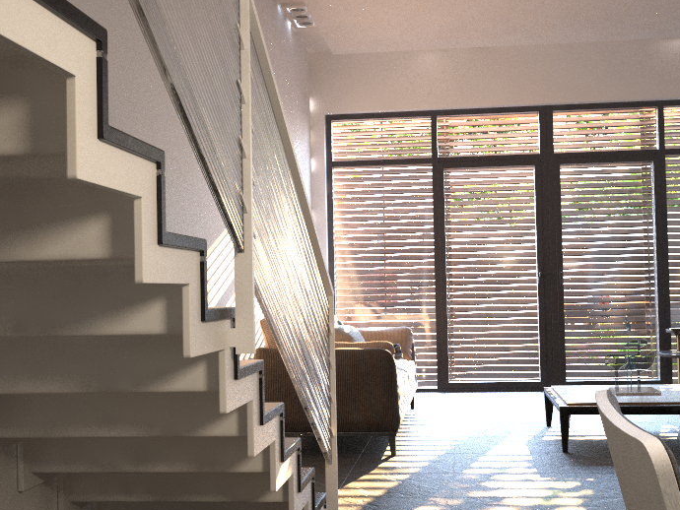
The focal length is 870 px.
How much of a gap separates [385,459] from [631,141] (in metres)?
4.94

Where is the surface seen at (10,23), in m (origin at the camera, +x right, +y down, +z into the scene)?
(-0.46, -0.33, 1.25)

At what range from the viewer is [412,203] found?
29.8 feet

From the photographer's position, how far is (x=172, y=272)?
1911 millimetres

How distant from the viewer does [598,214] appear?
8.82m

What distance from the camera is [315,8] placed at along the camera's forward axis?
7.31m

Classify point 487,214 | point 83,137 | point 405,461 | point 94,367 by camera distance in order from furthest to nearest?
point 487,214
point 405,461
point 94,367
point 83,137

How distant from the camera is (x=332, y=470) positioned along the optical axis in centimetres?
376

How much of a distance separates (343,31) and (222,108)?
605 cm

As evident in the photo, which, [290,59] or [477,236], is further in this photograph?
[477,236]

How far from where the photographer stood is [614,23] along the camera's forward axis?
781cm

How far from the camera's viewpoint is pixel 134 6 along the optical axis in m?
1.62

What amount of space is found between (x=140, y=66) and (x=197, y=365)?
7.63 ft

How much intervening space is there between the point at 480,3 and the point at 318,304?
4554 mm

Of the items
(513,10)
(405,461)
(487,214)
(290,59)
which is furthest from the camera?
(487,214)

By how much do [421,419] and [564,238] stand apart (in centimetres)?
287

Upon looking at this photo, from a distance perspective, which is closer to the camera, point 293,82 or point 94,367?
point 94,367

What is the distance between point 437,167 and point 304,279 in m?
6.00

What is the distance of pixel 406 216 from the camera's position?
909cm

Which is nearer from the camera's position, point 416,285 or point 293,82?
point 293,82

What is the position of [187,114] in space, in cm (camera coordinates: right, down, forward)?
(-32, -30, 187)

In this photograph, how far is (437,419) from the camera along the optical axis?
276 inches

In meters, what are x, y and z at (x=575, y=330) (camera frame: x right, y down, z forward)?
(2.39, 0.77, 8.80)
